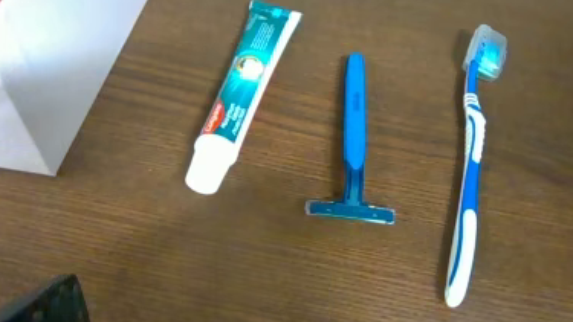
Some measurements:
Input: Looking at this photo, what's the depth of the spot at pixel (364, 84) in inches? Return JSON.
Output: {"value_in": 11.1}
Input: How far from the camera would you say the spot at pixel (497, 232) is in inches? Return JSON.
Output: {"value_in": 9.7}
Input: How far is the spot at pixel (45, 20) from where the picture was taken in inches? Return JSON.
Output: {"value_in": 8.1}
Input: Can you tell how far the spot at pixel (260, 147) is from the camera in inches? Return JSON.
Output: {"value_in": 10.5}
Input: Is the spot at pixel (52, 295) farther from the camera than the spot at pixel (327, 23), or is it the other way around? Return JSON.
Output: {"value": "spot at pixel (327, 23)"}
